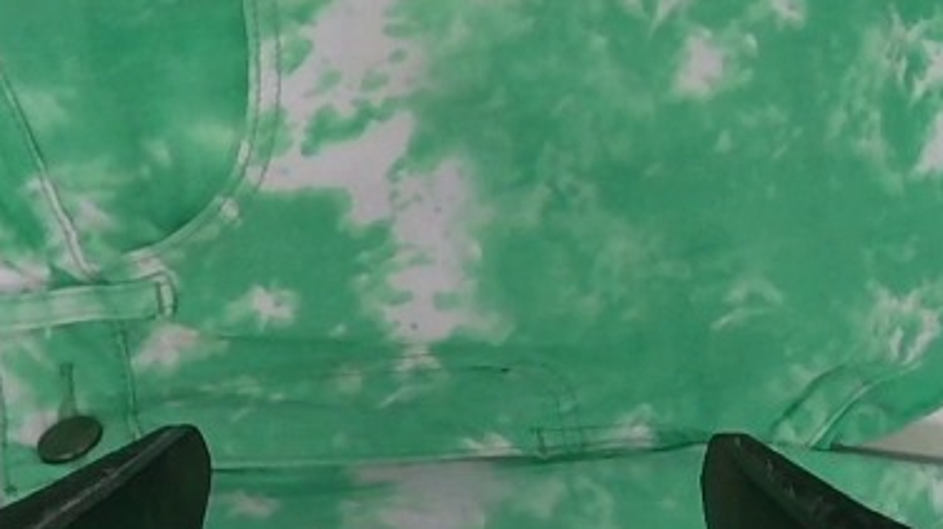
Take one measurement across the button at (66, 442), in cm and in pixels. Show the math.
True size ≈ 1.8 cm
Edge pixels: (47, 462), (91, 418)
Size in pixels = sqrt((91 - 47)^2 + (462 - 418)^2) = 62 px
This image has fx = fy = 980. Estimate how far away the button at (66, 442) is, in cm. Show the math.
Depth = focal length * true size / size in pixels = 980 * 1.8 / 62 = 28.5 cm
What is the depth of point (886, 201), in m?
0.329
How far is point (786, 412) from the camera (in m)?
0.346
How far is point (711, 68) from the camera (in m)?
0.307
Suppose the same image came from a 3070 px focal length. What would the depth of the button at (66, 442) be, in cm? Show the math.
Depth = focal length * true size / size in pixels = 3070 * 1.8 / 62 = 89.1 cm
